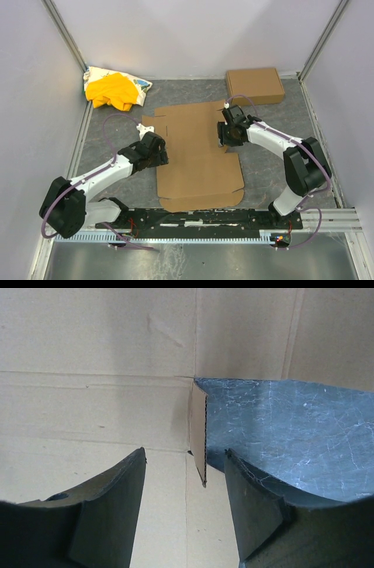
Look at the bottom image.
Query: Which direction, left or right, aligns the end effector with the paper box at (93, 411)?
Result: Left
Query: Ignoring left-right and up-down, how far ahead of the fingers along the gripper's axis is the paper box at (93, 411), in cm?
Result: 4.9 centimeters
